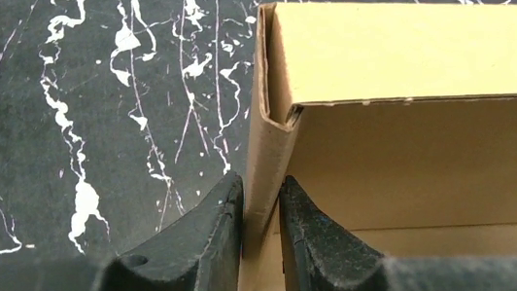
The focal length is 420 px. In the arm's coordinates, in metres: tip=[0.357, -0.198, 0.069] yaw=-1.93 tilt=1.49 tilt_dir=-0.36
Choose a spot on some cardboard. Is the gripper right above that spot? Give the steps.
Cardboard: at (472, 127)
Going straight down, the gripper lands at: (259, 186)
Gap right in the image ≈ 0.066 m
Gap up in the image ≈ 0.009 m
Image right, in the arm's axes = (cos(yaw), sin(yaw)) = (cos(-1.93), sin(-1.93)) = (-0.352, -0.936)
Image up, in the arm's axes = (-sin(yaw), cos(yaw)) = (0.936, -0.352)
Move = gap right * image right + gap up * image up = 0.066 * (-0.352, -0.936) + 0.009 * (0.936, -0.352) = (-0.015, -0.065) m
Goal = tip + move = (0.357, -0.198) + (-0.015, -0.065) = (0.342, -0.263) m
Distance to move = sqrt((-0.015)^2 + (-0.065)^2) = 0.067 m
Lined up (within 0.02 m)? 0.067 >= 0.02, so no
